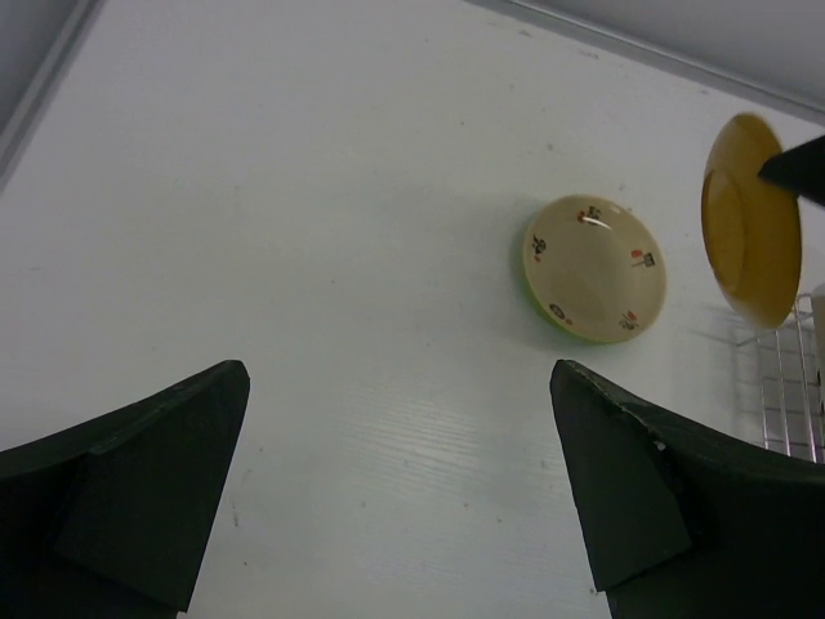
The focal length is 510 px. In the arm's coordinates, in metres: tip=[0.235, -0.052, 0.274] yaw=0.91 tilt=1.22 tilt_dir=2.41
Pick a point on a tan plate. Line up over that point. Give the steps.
Tan plate: pixel (594, 267)
Where the gripper would land: (341, 444)
Error right in the image ≈ 0.239 m
Error up in the image ≈ 0.171 m
Image right, in the arm's axes = (cos(yaw), sin(yaw)) = (cos(0.91), sin(0.91)) = (0.614, 0.790)
Image up, in the arm's axes = (-sin(yaw), cos(yaw)) = (-0.790, 0.614)
Move = error right × image right + error up × image up = 0.239 × (0.614, 0.790) + 0.171 × (-0.790, 0.614) = (0.012, 0.294) m
Goal = tip + move = (0.235, -0.052) + (0.012, 0.294) = (0.247, 0.242) m
Length of the move = √(0.012² + 0.294²) = 0.294 m
Lined up already (within 0.02 m)? 0.294 ≥ 0.02, so no
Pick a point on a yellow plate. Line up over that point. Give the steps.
Yellow plate: pixel (752, 231)
Where the gripper would land: (341, 444)
Error right in the image ≈ 0.233 m
Error up in the image ≈ 0.114 m
Image right, in the arm's axes = (cos(yaw), sin(yaw)) = (cos(0.91), sin(0.91)) = (0.614, 0.790)
Image up, in the arm's axes = (-sin(yaw), cos(yaw)) = (-0.790, 0.614)
Move = error right × image right + error up × image up = 0.233 × (0.614, 0.790) + 0.114 × (-0.790, 0.614) = (0.053, 0.254) m
Goal = tip + move = (0.235, -0.052) + (0.053, 0.254) = (0.288, 0.202) m
Length of the move = √(0.053² + 0.254²) = 0.259 m
Lined up already (within 0.02 m)? 0.259 ≥ 0.02, so no
